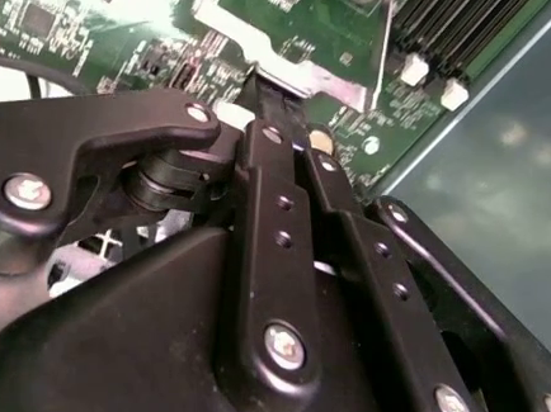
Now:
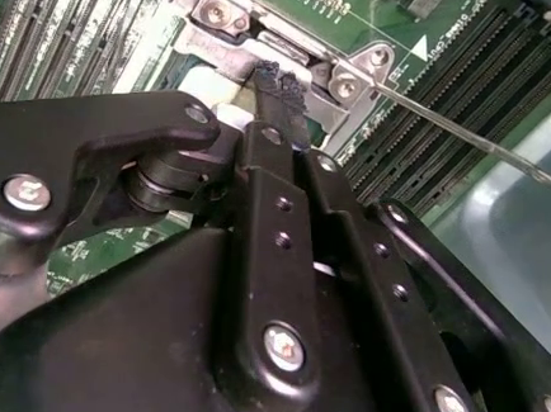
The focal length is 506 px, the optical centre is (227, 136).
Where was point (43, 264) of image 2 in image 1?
on the gripper
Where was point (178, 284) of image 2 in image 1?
on the gripper
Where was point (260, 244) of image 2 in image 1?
on the gripper
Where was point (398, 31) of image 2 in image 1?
out of view
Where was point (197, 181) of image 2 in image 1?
moved
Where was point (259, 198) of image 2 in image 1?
on the gripper
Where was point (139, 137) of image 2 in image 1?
on the gripper
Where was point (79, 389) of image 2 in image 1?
on the gripper
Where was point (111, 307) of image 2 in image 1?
on the gripper
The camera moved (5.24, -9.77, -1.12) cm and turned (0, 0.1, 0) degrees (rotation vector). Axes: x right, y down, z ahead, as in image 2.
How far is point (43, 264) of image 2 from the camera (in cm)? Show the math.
Same point in image 1: it moves with the camera, so can't triangulate
Depth by eye ≈ 7.3 cm
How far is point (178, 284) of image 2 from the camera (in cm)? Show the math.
Same point in image 1: it moves with the camera, so can't triangulate
Depth by eye ≈ 7.3 cm
